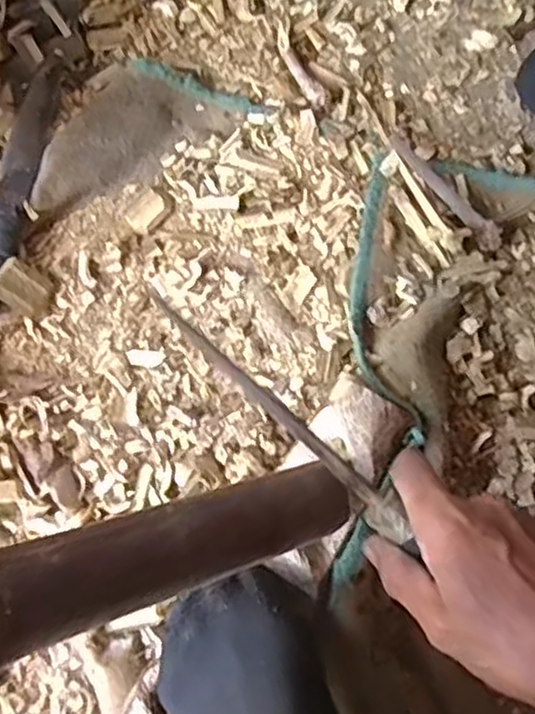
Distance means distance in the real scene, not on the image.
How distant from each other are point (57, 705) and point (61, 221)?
1.264 feet

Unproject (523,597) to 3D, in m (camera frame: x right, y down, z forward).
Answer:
(0.122, 0.113, 0.356)

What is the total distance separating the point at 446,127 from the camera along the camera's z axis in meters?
0.668

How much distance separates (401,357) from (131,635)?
29.6 centimetres

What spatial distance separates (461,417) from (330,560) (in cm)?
16.3

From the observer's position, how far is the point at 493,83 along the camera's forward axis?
678 millimetres

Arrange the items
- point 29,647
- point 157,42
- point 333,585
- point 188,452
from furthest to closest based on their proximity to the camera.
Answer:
point 157,42
point 188,452
point 333,585
point 29,647

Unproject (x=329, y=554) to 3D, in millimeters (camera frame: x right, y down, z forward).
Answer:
(44, 140, 532)

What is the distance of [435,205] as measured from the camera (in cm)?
62.7

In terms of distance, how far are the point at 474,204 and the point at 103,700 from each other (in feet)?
1.655

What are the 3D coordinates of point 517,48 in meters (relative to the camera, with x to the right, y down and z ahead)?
(0.248, -0.307, 0.686)

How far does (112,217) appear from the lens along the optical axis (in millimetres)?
633

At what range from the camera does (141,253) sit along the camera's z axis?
62.8 centimetres

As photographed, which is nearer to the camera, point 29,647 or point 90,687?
point 29,647

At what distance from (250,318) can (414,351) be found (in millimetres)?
141

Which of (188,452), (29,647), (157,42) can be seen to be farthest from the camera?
(157,42)

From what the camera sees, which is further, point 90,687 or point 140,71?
point 140,71

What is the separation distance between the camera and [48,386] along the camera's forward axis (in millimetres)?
594

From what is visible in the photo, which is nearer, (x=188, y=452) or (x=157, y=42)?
(x=188, y=452)

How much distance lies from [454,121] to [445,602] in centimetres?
46.5

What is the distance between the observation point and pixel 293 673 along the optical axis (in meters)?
0.473

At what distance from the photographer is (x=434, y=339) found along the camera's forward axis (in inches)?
23.56

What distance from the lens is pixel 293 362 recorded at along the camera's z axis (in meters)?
0.608
